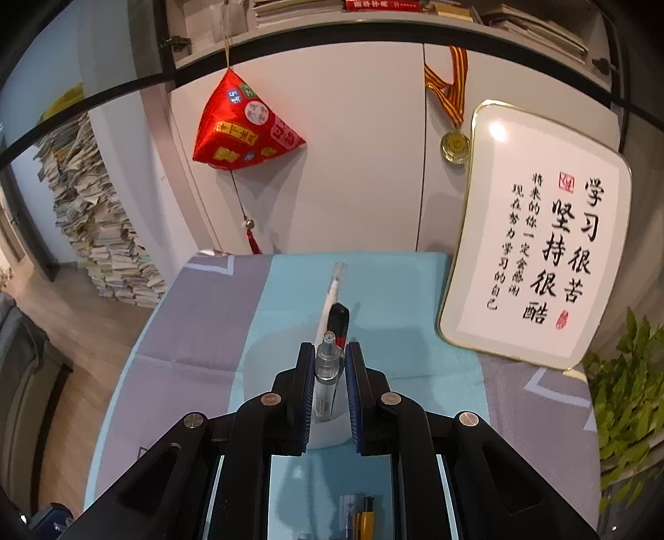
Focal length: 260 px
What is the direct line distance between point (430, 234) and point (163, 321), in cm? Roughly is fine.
55 centimeters.
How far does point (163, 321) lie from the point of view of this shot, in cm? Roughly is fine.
30 centimeters.
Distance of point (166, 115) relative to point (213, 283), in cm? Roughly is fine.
42 centimeters.
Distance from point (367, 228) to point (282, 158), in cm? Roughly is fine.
24 centimeters.
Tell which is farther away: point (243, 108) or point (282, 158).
Point (282, 158).
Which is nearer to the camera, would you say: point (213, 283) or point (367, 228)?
Point (213, 283).
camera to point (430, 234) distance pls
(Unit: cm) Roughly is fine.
55 centimeters.
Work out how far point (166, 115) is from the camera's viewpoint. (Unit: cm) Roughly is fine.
39 centimeters.
